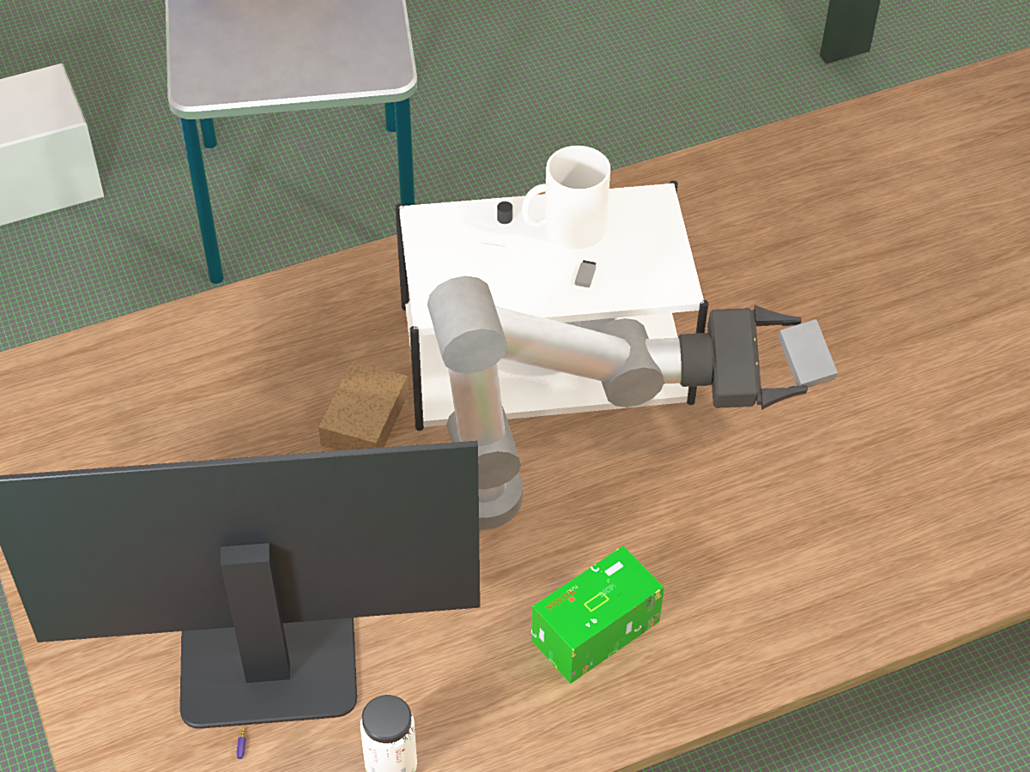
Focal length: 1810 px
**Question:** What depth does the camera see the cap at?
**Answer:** about 2.47 m

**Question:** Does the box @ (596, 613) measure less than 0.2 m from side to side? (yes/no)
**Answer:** yes

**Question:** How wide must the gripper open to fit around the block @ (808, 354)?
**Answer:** about 0.05 m

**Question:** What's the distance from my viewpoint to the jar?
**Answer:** about 2.10 m

